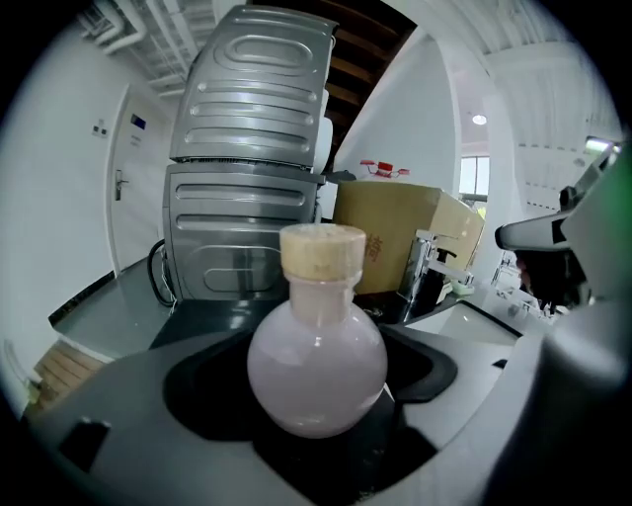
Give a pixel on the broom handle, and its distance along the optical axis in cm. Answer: I can't find the broom handle in this picture.
The spot at <411, 304> or the cardboard box, which one's closer? Answer: The spot at <411, 304> is in front.
Locate a grey stacked washer and estimate the distance from the camera (cm). Answer: <248, 169>, 39 cm
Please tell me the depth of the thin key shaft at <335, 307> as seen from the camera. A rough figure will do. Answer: This photo doesn't show any thin key shaft.
